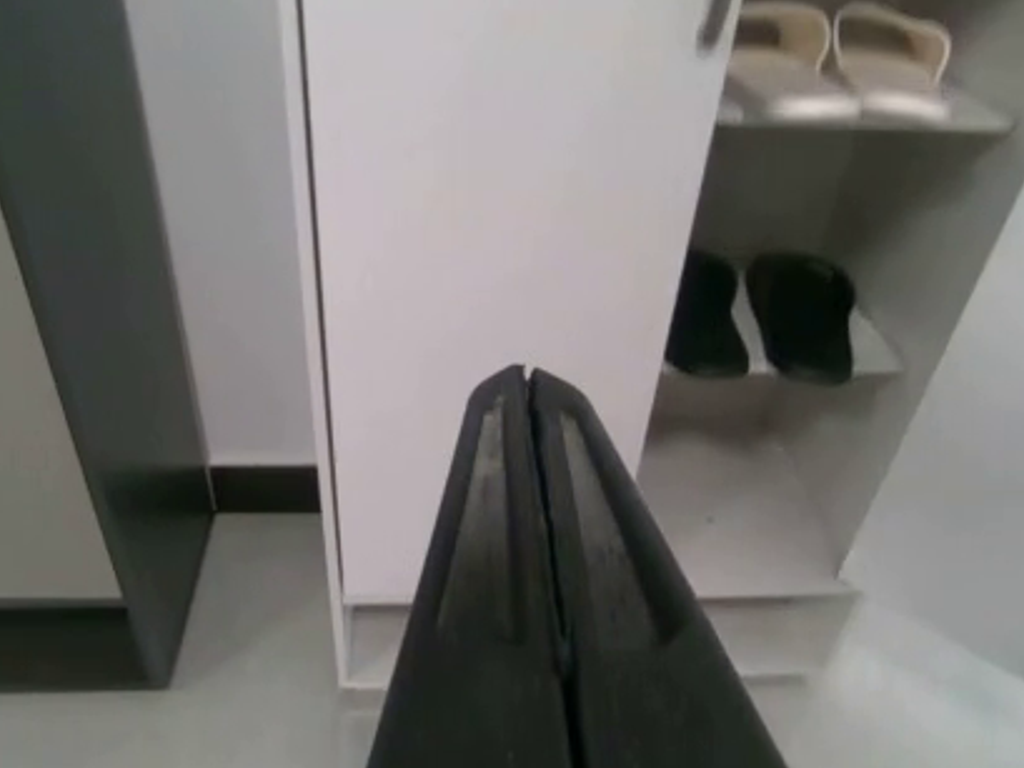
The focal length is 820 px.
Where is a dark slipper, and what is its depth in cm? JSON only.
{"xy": [799, 286], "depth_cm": 79.1}
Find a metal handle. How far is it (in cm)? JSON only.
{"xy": [717, 18], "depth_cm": 50.2}
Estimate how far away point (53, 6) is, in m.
0.596
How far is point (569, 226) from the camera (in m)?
0.571
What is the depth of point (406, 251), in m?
0.577
